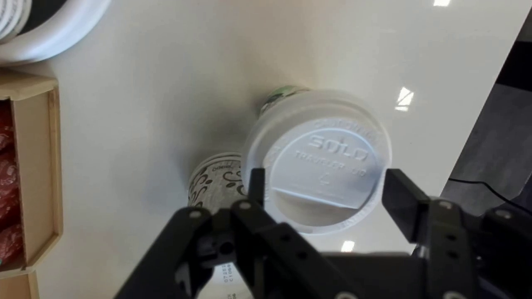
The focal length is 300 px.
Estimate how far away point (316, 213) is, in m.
0.178
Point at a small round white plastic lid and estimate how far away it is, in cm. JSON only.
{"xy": [318, 141], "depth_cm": 15.8}
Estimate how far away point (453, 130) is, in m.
0.305
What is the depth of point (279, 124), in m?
0.159
